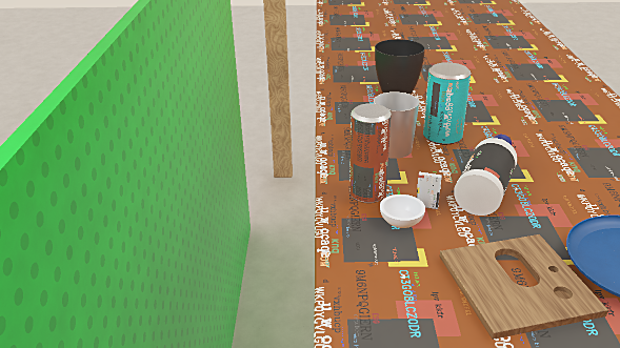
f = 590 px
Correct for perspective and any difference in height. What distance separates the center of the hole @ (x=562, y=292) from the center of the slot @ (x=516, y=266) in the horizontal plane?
0.059 m.
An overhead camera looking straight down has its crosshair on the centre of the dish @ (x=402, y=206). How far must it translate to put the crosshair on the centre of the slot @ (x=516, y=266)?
0.166 m.
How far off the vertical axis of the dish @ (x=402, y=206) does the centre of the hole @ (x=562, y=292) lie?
0.225 m.
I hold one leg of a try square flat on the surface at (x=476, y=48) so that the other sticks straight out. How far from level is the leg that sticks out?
90 deg.
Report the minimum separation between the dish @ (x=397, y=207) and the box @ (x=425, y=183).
0.008 m.
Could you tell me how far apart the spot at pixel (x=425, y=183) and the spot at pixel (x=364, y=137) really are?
0.108 m.
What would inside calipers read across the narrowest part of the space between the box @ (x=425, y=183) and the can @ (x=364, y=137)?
0.044 m.
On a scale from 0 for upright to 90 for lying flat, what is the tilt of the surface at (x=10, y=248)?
0 deg.
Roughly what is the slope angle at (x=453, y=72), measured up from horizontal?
2 deg.
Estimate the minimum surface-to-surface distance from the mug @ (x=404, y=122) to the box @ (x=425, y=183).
0.125 m.
